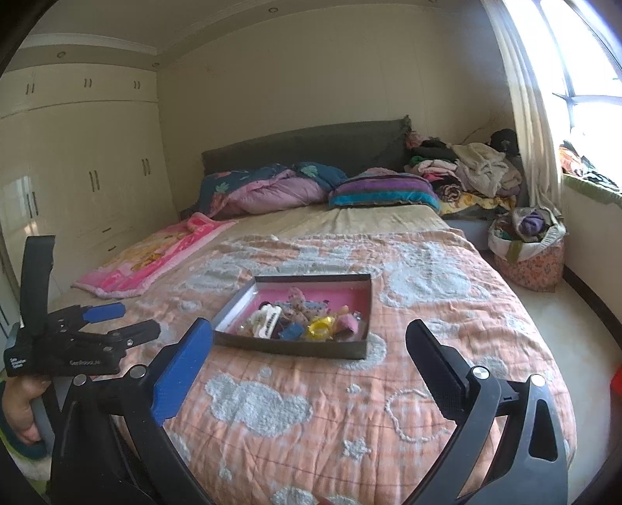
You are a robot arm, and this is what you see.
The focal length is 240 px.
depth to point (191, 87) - 2.17 metres
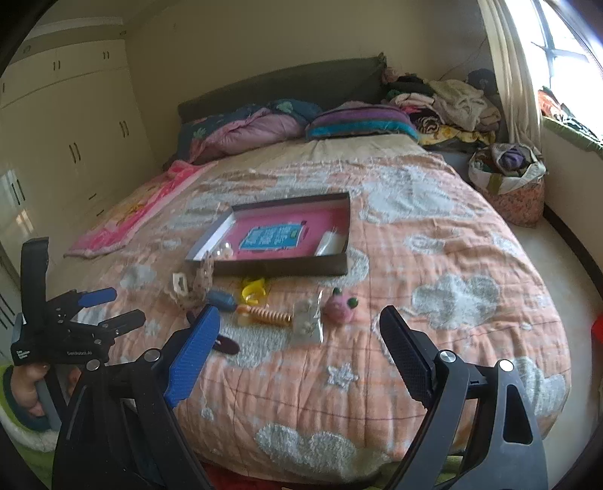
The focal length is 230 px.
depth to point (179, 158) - 1.40 metres
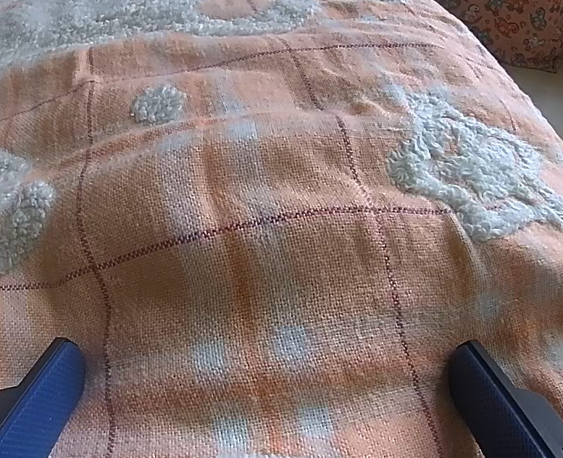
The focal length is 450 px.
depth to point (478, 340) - 0.09 metres
